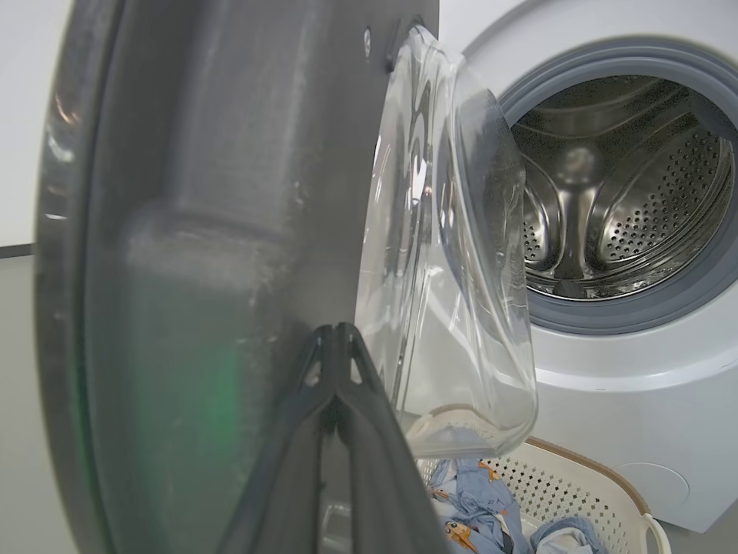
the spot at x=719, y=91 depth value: 34.9 cm
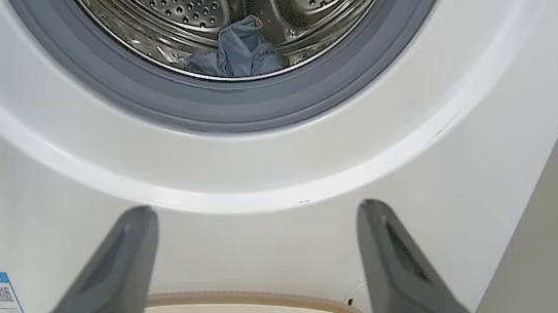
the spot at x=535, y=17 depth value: 36.6 cm
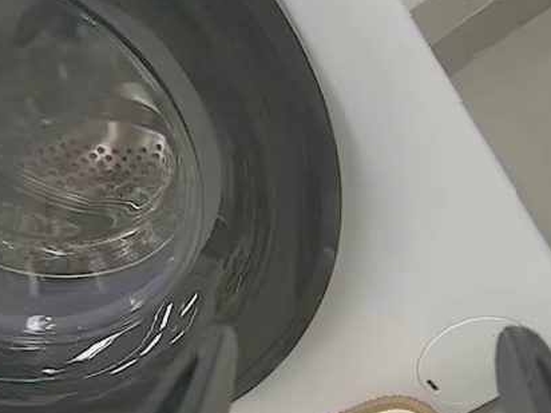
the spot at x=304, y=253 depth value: 45.9 cm
